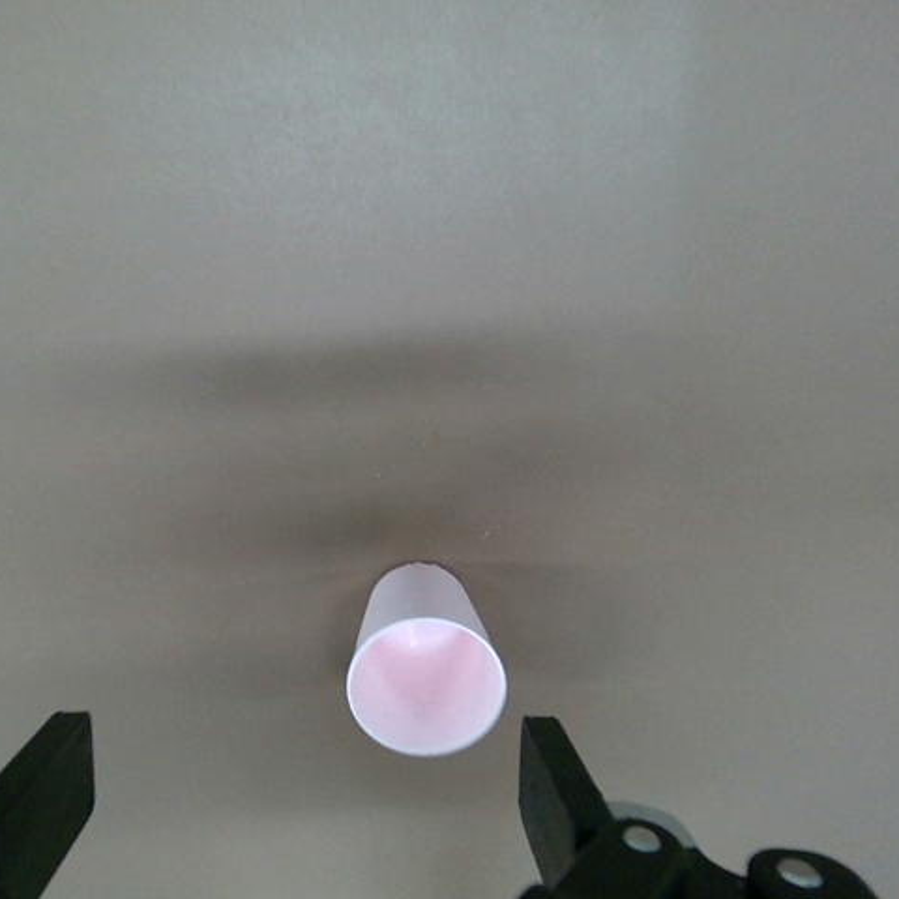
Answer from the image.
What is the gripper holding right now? The gripper is not holding anything; its jaws are open and empty.
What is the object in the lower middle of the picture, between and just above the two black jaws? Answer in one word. Cup
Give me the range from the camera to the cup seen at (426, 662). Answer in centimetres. 41.0 cm.
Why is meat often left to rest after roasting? So it keeps its juices
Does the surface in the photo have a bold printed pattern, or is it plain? The surface is plain and greyish, with only soft shadows and a few tiny specks on it.
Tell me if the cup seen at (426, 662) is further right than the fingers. Yep.
